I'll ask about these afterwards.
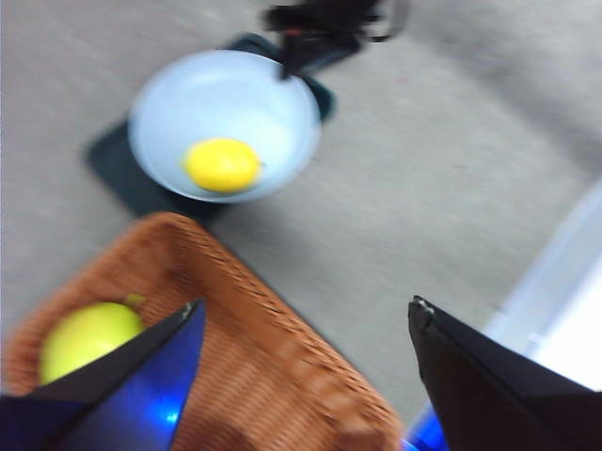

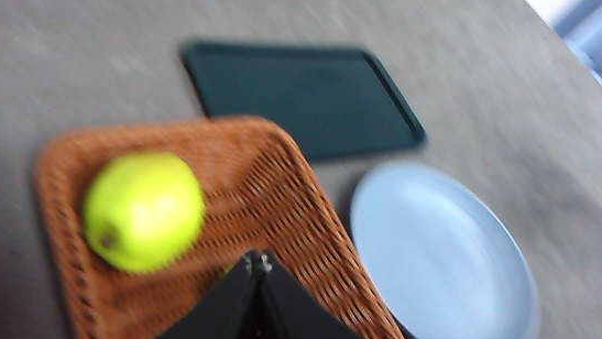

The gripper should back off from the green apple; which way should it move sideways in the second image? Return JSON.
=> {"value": "right"}
